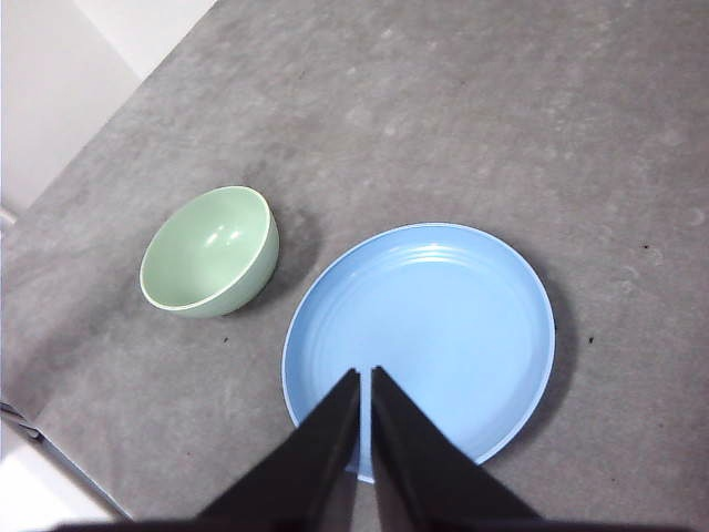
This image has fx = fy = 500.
Question: Left or right of the claw is the green bowl @ column 211, row 257?
Answer: left

Question: Left or right of the claw is the blue plate @ column 437, row 304?
Answer: right

Question: find the forward offset of the green bowl @ column 211, row 257 from the fingertips along the tool axis
Answer: roughly 38.8 cm

